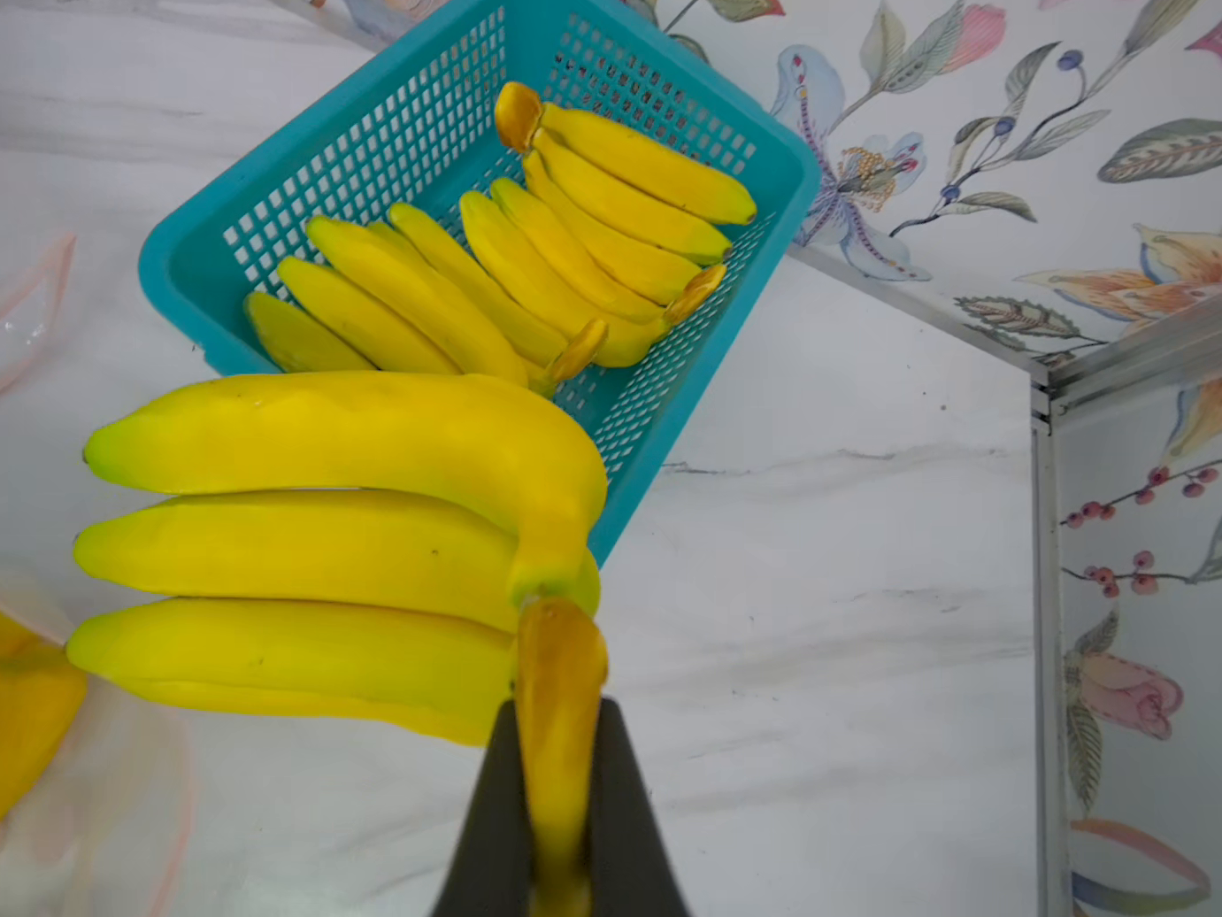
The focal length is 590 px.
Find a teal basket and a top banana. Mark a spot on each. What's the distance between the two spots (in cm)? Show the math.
Teal basket: at (394, 139), depth ≈ 37.6 cm
Top banana: at (641, 161), depth ≈ 42.4 cm
Offset in the image plane ≈ 16.4 cm
Depth offset = 42.4 − 37.6 = 4.8 cm
Straight-line distance = √(offset in the image plane² + depth offset²) = √(16.4² + 4.8²) = 17.1 cm
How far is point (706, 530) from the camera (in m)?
0.413
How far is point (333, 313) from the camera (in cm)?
33.6
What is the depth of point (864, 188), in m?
0.486
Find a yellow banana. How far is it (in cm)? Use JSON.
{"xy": [371, 327], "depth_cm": 33.4}
